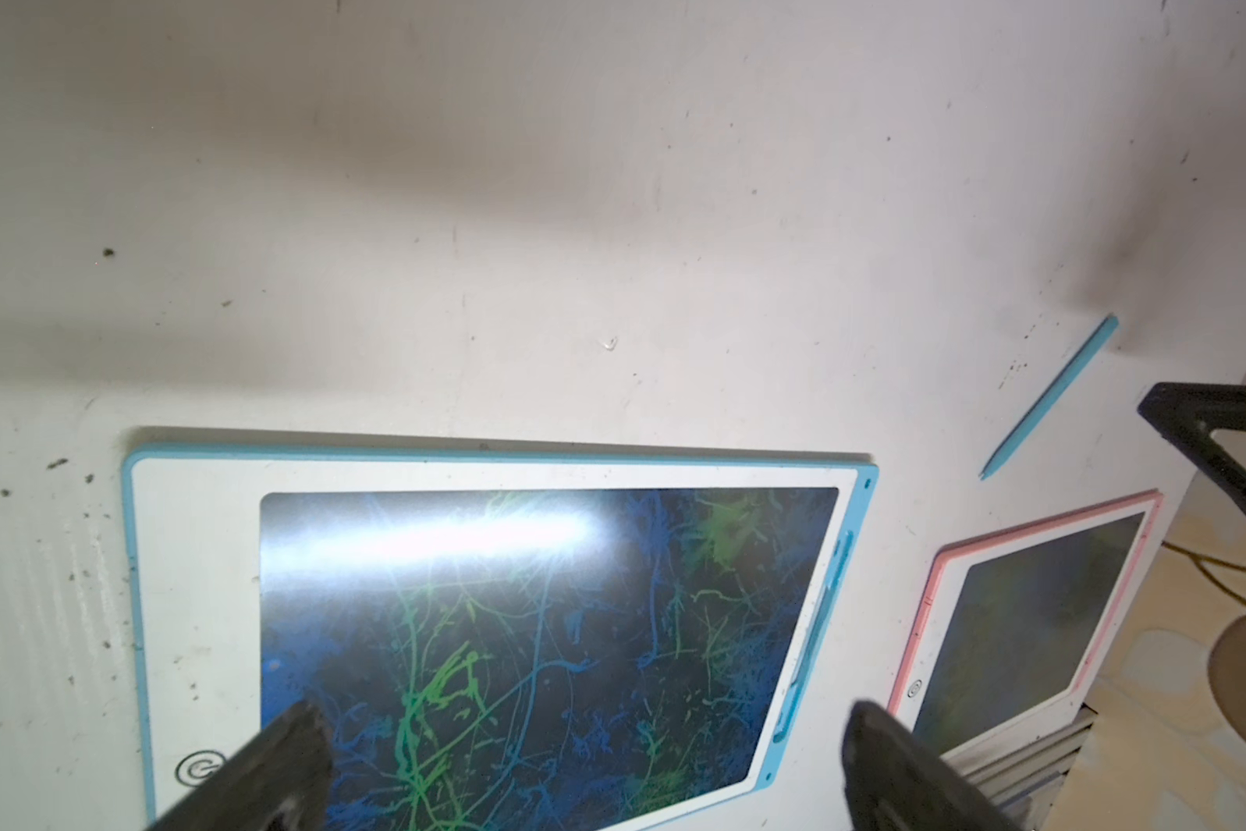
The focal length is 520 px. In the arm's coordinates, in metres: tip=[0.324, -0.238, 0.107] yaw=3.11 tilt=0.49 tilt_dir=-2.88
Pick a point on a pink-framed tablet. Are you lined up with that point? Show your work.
Pink-framed tablet: at (1028, 593)
Going straight down, the gripper lands at: (459, 512)
Error right in the image ≈ 0.400 m
Error up in the image ≈ -0.150 m
Image right, in the arm's axes = (cos(yaw), sin(yaw)) = (cos(3.11), sin(3.11)) = (-1.000, 0.032)
Image up, in the arm's axes = (-sin(yaw), cos(yaw)) = (-0.032, -1.000)
Move = error right * image right + error up * image up = 0.400 * (-1.000, 0.032) + (-0.150) * (-0.032, -1.000) = (-0.395, 0.163) m
Goal = tip + move = (0.324, -0.238) + (-0.395, 0.163) = (-0.071, -0.075) m
Distance to move = sqrt((-0.395)^2 + 0.163^2) = 0.427 m
Lined up (within 0.02 m)? 0.427 >= 0.02, so no
